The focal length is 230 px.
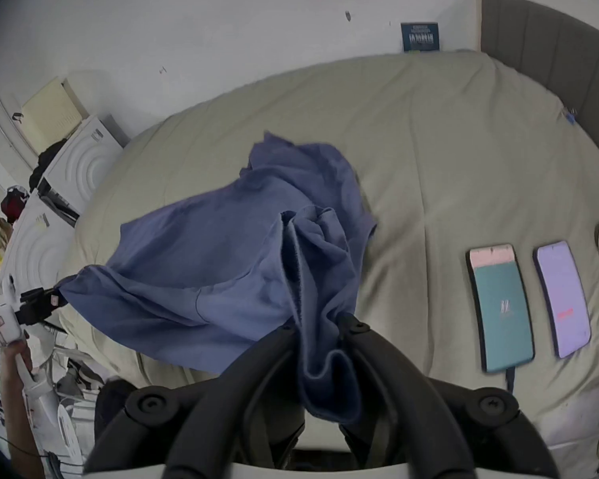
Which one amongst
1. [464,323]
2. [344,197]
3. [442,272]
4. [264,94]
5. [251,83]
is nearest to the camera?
[464,323]

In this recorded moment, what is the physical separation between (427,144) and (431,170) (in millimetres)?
69

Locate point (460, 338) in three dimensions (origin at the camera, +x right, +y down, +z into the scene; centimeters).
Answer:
(18.4, 12.2, 20.3)

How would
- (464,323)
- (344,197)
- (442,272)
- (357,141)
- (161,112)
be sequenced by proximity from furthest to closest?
1. (161,112)
2. (357,141)
3. (344,197)
4. (442,272)
5. (464,323)

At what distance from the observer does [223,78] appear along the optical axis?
90.4 cm

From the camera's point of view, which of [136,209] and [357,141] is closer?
[357,141]

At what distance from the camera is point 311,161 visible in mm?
392

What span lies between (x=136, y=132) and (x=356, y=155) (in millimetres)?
1626

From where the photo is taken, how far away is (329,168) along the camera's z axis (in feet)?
1.21

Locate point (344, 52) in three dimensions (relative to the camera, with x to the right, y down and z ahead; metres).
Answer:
(0.180, -0.824, 0.748)

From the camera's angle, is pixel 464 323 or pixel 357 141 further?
pixel 357 141

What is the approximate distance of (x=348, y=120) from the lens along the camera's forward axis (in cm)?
43.8

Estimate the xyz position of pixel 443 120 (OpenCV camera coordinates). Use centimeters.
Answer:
(29.2, -24.2, 35.3)

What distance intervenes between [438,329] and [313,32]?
1098 millimetres

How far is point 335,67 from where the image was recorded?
658 millimetres

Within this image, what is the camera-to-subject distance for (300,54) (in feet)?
2.56

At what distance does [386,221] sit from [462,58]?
784 millimetres

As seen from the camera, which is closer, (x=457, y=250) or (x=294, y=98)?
(x=457, y=250)

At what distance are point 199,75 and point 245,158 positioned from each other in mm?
867

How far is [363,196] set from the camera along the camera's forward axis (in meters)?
0.33

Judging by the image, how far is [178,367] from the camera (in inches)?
11.98

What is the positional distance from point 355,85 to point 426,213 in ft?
1.54

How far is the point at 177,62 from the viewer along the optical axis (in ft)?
2.65
